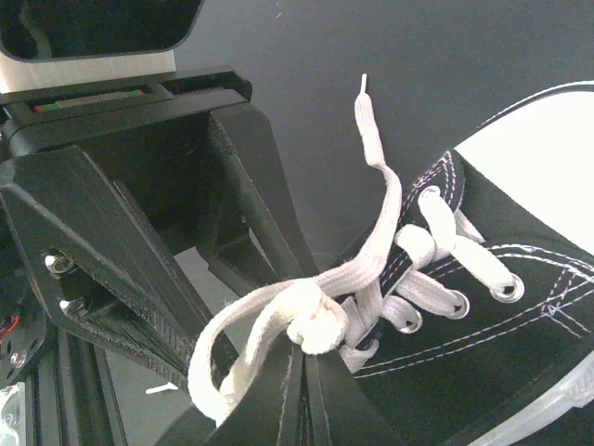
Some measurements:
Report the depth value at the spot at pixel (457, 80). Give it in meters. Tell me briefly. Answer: 0.196m from the camera.
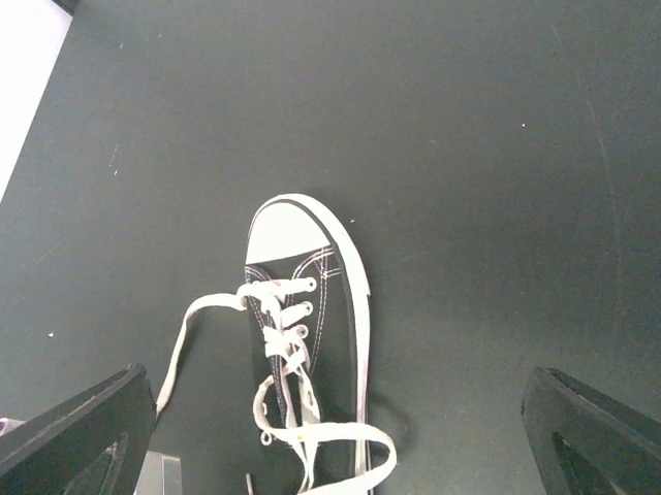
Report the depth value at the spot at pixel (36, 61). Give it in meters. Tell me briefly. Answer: 0.718m from the camera.
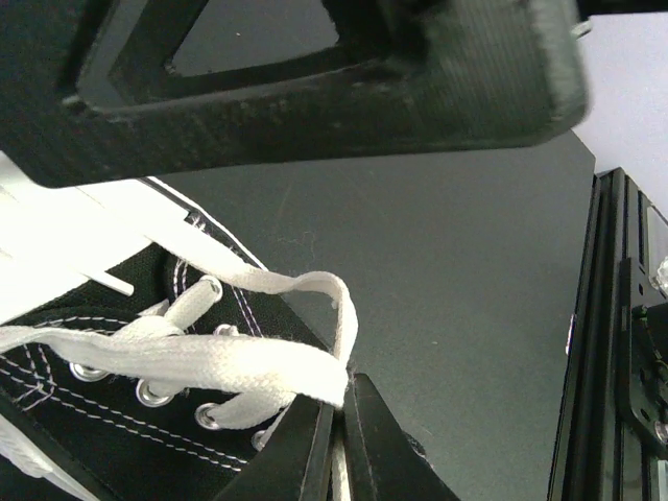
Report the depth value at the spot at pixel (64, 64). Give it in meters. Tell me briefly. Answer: 0.056m from the camera.
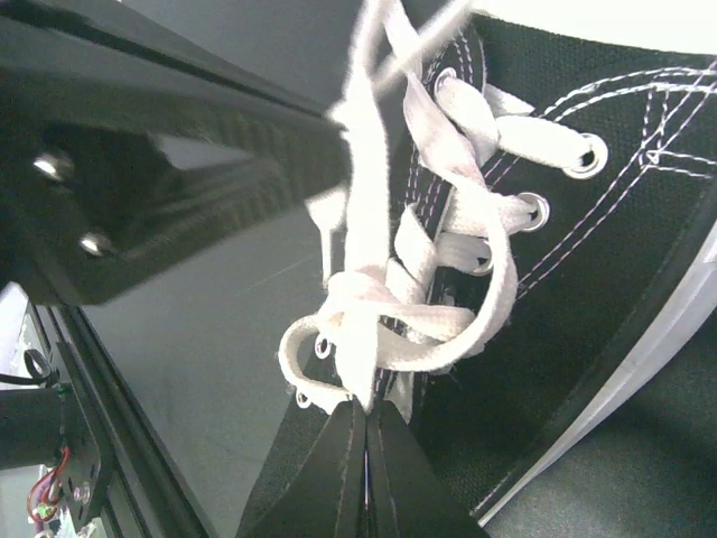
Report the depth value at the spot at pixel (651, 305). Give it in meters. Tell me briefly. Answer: 0.088m from the camera.
